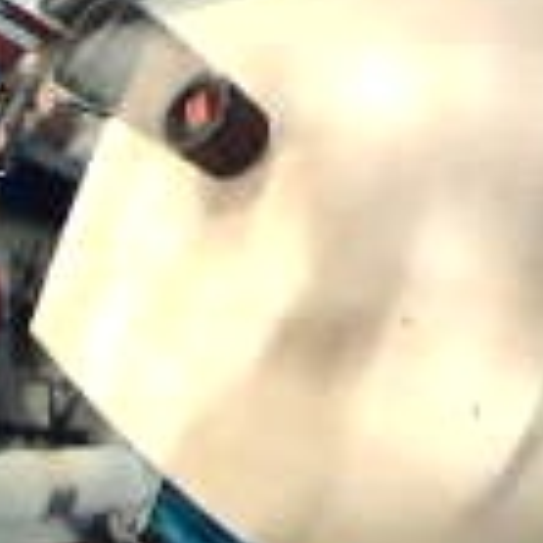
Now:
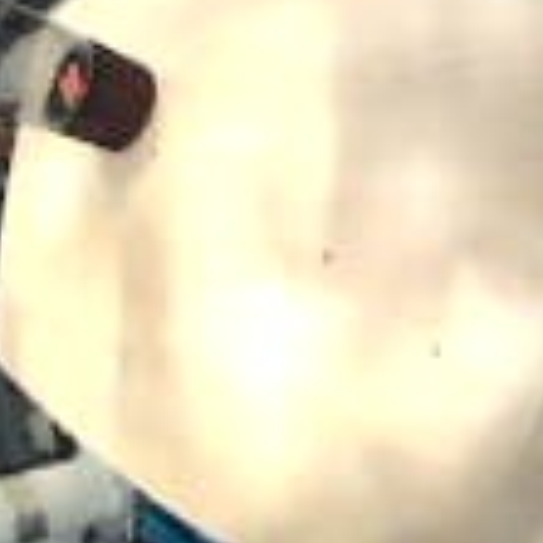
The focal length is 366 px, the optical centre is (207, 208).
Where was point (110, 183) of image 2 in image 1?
[204, 206]
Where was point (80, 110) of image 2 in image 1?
[208, 141]
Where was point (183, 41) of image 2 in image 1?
[300, 94]
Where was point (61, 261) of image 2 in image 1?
[136, 264]
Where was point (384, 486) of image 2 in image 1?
[409, 516]
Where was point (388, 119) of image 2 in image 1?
[479, 220]
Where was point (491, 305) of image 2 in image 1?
[526, 386]
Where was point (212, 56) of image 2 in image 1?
[329, 117]
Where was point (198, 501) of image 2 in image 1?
[235, 506]
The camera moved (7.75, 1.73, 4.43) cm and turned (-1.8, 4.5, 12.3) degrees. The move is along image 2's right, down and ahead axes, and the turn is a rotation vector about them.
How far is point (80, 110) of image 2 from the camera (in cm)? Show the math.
Match in image 1: (208, 141)
Lens distortion: too large to triangulate
Depth by eye ≈ 36.3 cm
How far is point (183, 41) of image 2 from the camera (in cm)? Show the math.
Match in image 1: (300, 94)
Lens distortion: too large to triangulate
Depth by eye ≈ 40.6 cm
